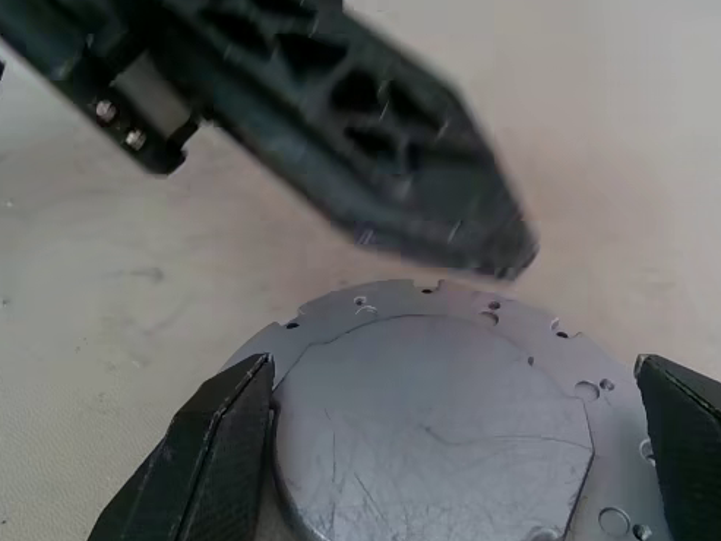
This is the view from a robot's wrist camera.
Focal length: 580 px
Using depth, how far is the point at 261,348 from the lid near 429,445, in cm?
Answer: 3.8 cm
What's the range from the camera to the lid near 429,445, in cm?
Answer: 9.1 cm
The point at 500,331 is less than 5 cm from camera, true? True or false?
Answer: False
Determine the distance from the point at 500,331 to the point at 239,8. Give it in cm.
Answer: 7.2 cm
